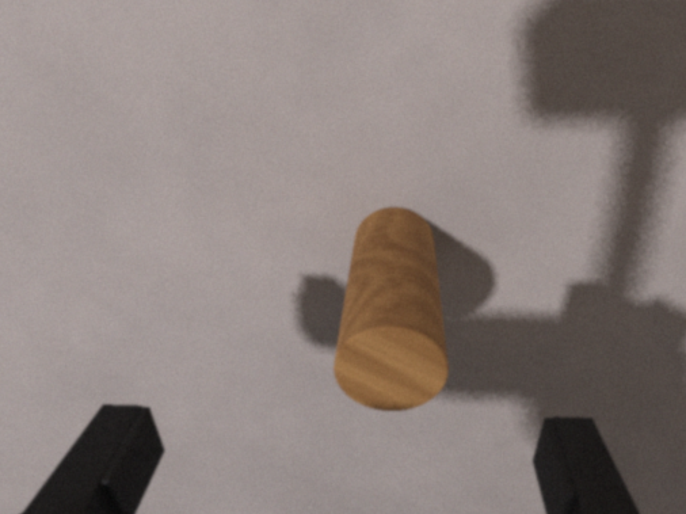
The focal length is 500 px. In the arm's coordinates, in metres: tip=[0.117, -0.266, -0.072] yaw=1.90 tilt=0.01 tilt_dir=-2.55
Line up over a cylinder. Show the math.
Cylinder: at (392, 315)
Spot straight below the gripper: (354, 372)
Error right in the picture ≈ 0.011 m
Error up in the picture ≈ 0.016 m
Picture right, in the arm's axes = (cos(yaw), sin(yaw)) = (cos(1.90), sin(1.90)) = (-0.323, 0.946)
Picture up, in the arm's axes = (-sin(yaw), cos(yaw)) = (-0.946, -0.323)
Move = error right × picture right + error up × picture up = 0.011 × (-0.323, 0.946) + 0.016 × (-0.946, -0.323) = (-0.019, 0.005) m
Goal = tip + move = (0.117, -0.266) + (-0.019, 0.005) = (0.098, -0.261) m
Distance to move = √((-0.019)² + 0.005²) = 0.01965 m
Lined up before the move (within 0.02 m)? 0.01965 < 0.02, so yes
